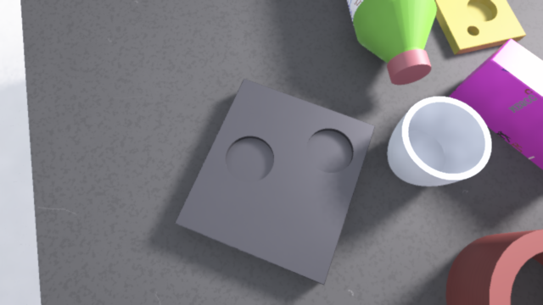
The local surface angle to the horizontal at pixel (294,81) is 0°.
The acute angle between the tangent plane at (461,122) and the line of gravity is 3°.
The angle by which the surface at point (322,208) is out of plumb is 90°.
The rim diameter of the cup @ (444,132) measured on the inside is 5.2 cm.
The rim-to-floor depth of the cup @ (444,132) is 4.2 cm.
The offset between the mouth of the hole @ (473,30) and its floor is 0.7 cm.
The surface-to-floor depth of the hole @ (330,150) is 0.5 cm.
